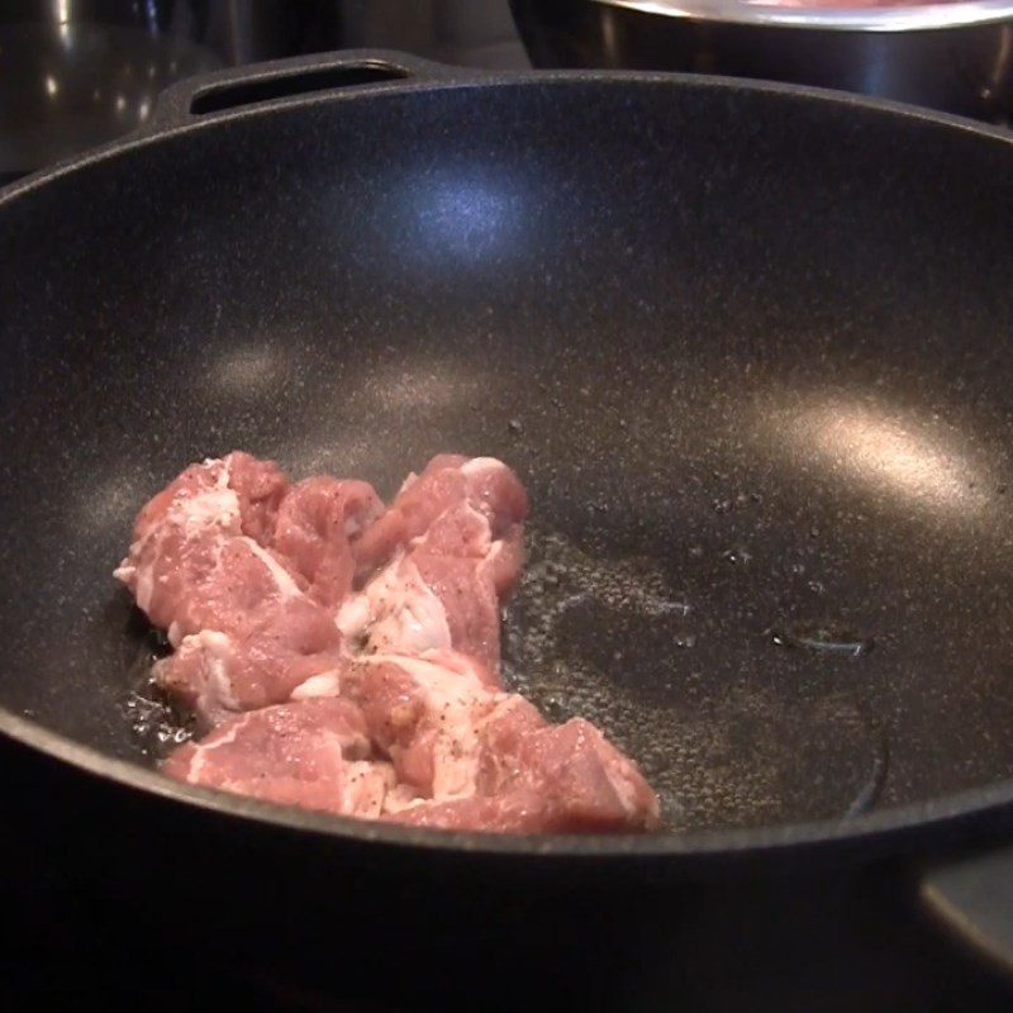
Operator: Quick one: depth of the seasoned meat at (x=364, y=650)?
[A] 56.5 cm
[B] 37.9 cm
[C] 25.4 cm
Robot: [A]
Operator: how far is the seasoned meat at (x=364, y=650) from the pan handle at (x=289, y=82) in real life
[A] 13.4 cm
[B] 22.5 cm
[C] 8.0 cm
[D] 4.8 cm
Robot: [B]
Operator: delta depth the spot at pixel (x=754, y=619) vs the spot at pixel (x=629, y=852)?
[A] 9.8 cm
[B] 20.8 cm
[C] 93.6 cm
[D] 44.1 cm
Robot: [B]
Operator: camera to the pan handle at (x=289, y=82) distance pls
[A] 68.1 cm
[B] 36.2 cm
Robot: [A]
Operator: How far from the spot at pixel (x=652, y=523) is the spot at pixel (x=721, y=364)?
[A] 10.3 cm
[B] 7.2 cm
[C] 20.8 cm
[D] 14.6 cm
Robot: [B]
Operator: Estimate the camera's range to the spot at pixel (x=721, y=364).
[A] 67.0 cm
[B] 32.9 cm
Robot: [A]
Operator: what is distance of the spot at pixel (x=652, y=523) to the camera
[A] 25.0 cm
[B] 63.2 cm
[C] 39.7 cm
Robot: [B]
